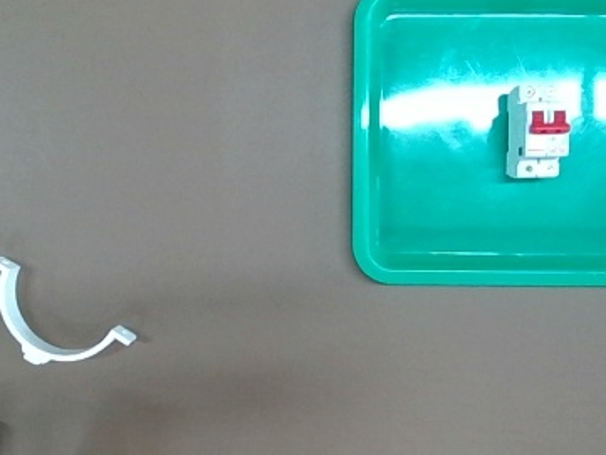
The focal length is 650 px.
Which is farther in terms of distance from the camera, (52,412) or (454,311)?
(52,412)

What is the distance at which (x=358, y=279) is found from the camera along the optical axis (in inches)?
24.02

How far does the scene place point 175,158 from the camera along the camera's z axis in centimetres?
61.6

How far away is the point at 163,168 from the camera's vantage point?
61.8cm

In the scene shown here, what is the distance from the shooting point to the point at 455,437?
613 mm

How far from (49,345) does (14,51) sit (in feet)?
0.905

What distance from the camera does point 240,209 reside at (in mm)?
615

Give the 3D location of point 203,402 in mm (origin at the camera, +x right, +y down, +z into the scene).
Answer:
(-97, 172, 631)

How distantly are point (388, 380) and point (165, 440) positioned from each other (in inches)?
9.08

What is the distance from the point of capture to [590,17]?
0.578 metres

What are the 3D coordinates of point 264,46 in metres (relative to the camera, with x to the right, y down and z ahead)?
(-0.034, -0.162, 0.603)

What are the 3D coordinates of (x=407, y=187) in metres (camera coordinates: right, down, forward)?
(0.096, -0.036, 0.601)

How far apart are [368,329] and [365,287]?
1.60 inches

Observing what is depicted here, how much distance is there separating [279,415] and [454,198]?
267 millimetres

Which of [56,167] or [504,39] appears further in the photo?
[56,167]

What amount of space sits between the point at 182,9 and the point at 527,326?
0.432 meters

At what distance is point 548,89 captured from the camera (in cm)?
54.7

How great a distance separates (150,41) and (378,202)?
25.3cm

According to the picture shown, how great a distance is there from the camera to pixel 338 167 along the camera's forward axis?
60.5cm

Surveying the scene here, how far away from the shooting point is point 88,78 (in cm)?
61.7

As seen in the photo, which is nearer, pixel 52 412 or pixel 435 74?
pixel 435 74
